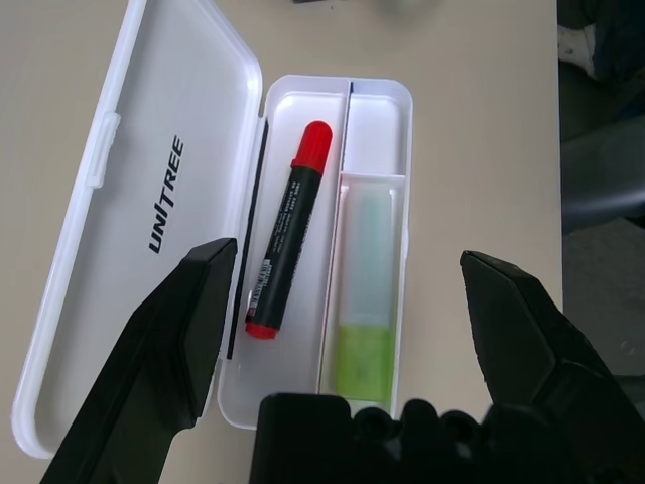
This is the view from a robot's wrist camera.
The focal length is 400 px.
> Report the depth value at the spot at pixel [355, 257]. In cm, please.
approximately 21.2 cm
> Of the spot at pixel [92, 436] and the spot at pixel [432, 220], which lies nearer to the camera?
the spot at pixel [92, 436]
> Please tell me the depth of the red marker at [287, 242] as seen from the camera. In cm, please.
approximately 20.8 cm
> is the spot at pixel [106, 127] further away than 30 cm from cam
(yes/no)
no
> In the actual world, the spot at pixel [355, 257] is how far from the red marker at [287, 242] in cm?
approximately 3.7 cm
